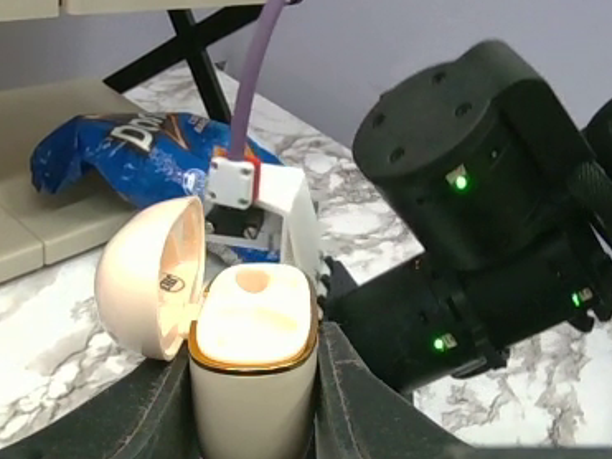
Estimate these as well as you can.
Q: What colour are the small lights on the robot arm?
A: The small lights are green.
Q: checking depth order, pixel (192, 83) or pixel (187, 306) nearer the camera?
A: pixel (187, 306)
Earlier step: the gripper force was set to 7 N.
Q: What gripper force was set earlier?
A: 7 N
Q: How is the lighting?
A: The scene is evenly and fairly brightly lit.
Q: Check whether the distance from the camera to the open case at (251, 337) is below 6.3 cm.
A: no
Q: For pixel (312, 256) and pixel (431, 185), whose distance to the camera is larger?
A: pixel (312, 256)
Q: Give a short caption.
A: A gripper holds an open cream case near a black robot arm on a marbled surface.
